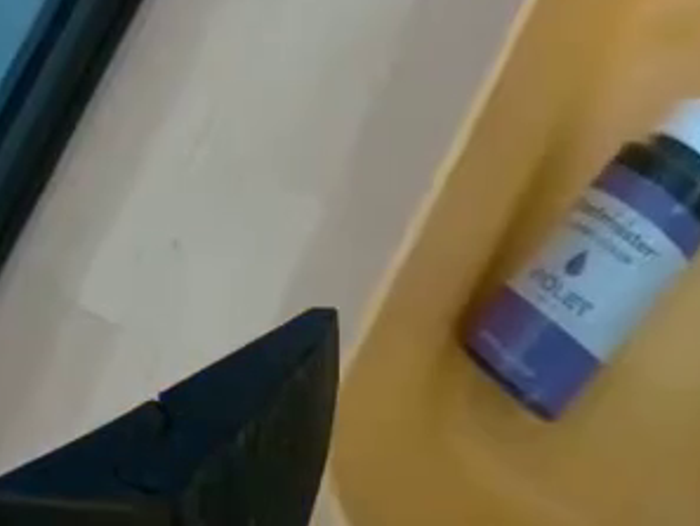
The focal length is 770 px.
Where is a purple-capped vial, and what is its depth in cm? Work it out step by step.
Location: (557, 321)
Edge pixels: (593, 184), (685, 264)
Span in pixels = √((685 - 593)² + (264 - 184)²) = 122 px
Real span ≈ 3.2 cm
Depth = focal length · real span / span in pixels = 770 · 3.2 / 122 = 20.2 cm
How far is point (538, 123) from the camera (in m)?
0.210
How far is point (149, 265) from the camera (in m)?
0.256
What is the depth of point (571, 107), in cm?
23.0
